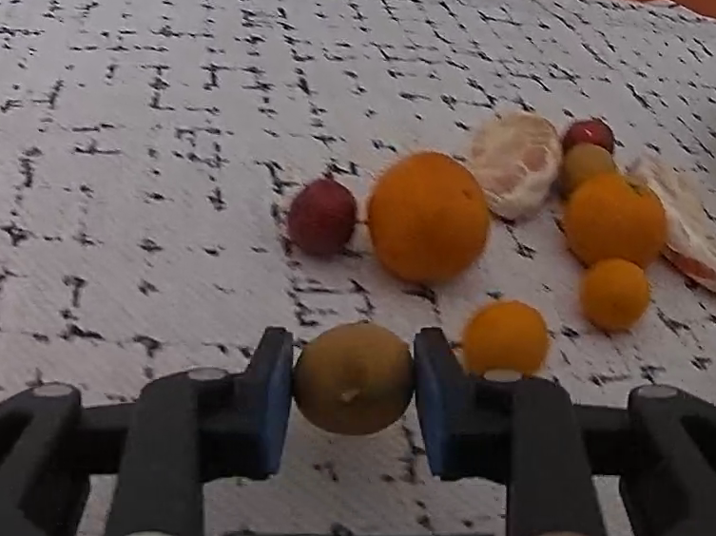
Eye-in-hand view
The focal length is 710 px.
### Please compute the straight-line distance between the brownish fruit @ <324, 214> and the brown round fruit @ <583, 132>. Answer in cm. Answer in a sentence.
I get 13.5 centimeters.

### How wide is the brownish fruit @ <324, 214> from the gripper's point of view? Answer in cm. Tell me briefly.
Around 2.1 centimeters across.

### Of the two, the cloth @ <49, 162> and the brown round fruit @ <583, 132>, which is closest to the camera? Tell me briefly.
The cloth, I think.

